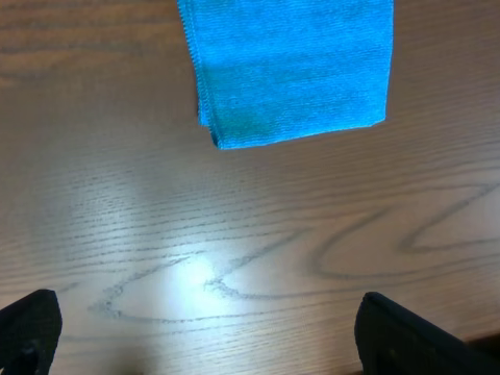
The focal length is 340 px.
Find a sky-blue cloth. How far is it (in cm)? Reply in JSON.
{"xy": [291, 56], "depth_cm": 25.1}
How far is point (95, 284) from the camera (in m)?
0.320
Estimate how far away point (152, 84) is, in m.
0.267
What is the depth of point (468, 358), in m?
0.059
